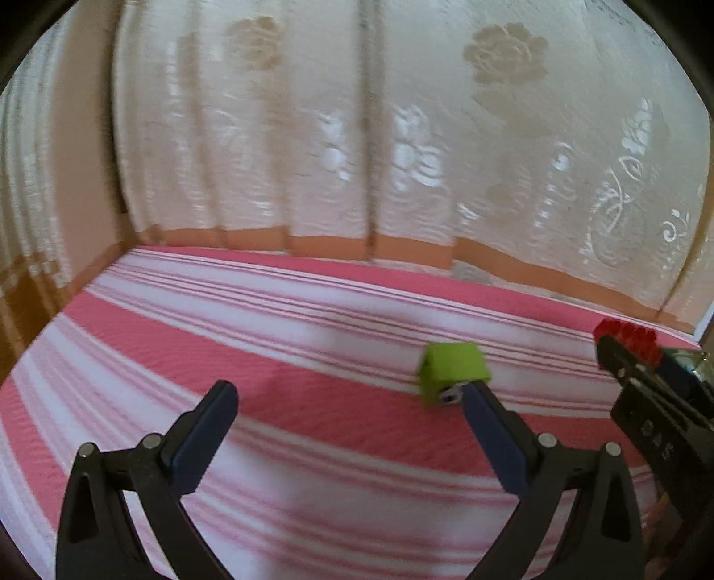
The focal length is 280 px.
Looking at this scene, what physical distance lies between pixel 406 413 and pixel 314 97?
0.874 feet

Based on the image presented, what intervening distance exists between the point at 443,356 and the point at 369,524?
0.361 ft

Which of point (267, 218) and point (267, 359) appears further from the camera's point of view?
point (267, 218)

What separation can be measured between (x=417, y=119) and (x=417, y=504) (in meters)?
0.277

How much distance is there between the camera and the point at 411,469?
0.437 ft

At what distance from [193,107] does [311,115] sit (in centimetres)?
14.9

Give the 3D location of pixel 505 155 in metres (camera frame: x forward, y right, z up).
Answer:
(0.214, 0.158, 0.152)

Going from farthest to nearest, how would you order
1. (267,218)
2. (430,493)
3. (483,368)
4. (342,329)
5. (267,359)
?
(267,218), (342,329), (267,359), (483,368), (430,493)

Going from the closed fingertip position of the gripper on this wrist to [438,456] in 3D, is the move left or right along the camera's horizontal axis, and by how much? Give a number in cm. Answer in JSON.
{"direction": "right", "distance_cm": 5.3}

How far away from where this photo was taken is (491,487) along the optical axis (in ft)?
0.389

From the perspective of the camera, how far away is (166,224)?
32.4cm

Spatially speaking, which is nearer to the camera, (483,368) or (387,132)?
(483,368)

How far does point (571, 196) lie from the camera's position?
196mm

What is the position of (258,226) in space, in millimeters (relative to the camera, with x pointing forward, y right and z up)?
(309, -111, 95)

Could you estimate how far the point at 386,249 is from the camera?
0.291 metres

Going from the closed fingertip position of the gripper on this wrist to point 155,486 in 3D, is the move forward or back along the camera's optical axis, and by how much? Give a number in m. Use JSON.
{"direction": "back", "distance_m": 0.086}

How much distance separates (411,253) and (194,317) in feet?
0.758

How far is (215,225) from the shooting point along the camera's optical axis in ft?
1.032

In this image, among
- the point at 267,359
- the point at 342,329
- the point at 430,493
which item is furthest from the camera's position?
the point at 342,329

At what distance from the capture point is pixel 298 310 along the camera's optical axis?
9.54 inches

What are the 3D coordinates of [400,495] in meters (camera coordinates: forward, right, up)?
(0.121, 0.028, -0.103)

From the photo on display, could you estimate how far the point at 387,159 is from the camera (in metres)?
0.222

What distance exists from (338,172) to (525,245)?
216 mm

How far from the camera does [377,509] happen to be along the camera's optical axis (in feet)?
0.374

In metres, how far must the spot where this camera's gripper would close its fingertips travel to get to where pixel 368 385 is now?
0.057

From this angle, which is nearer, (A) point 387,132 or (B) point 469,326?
(A) point 387,132

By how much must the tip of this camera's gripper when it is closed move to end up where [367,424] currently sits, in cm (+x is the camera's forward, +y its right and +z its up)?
(2.7, 1.1, -3.9)
